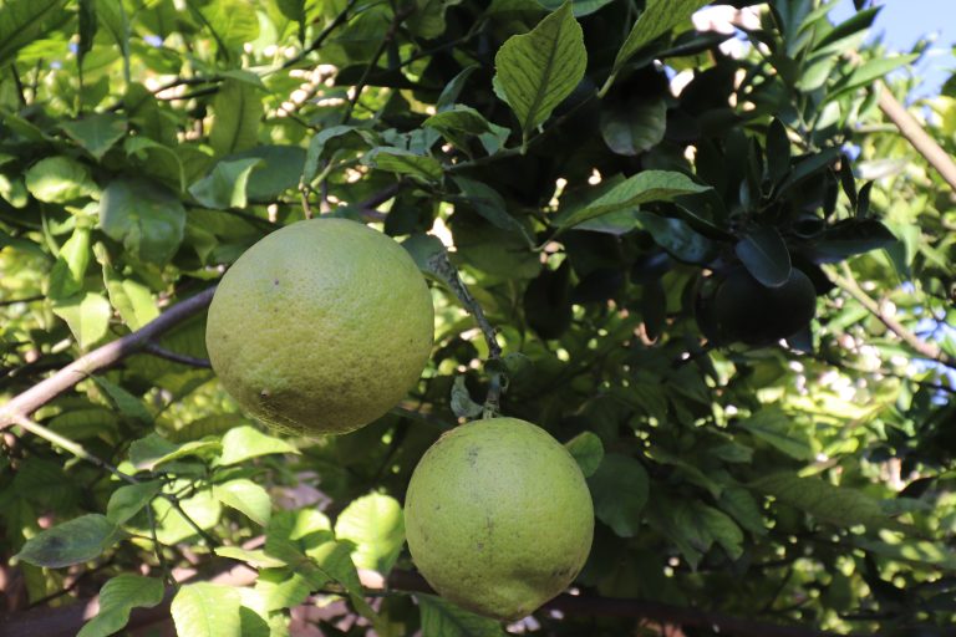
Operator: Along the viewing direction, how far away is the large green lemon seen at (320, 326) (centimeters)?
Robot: 68.3 cm
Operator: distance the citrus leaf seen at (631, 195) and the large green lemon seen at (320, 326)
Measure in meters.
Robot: 0.174 m
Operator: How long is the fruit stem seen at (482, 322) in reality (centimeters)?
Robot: 9.2 cm
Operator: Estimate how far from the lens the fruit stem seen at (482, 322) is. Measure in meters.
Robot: 0.724 m
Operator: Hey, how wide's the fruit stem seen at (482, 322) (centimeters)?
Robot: 0.6 cm
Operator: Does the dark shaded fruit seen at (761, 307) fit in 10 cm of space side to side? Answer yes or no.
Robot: yes
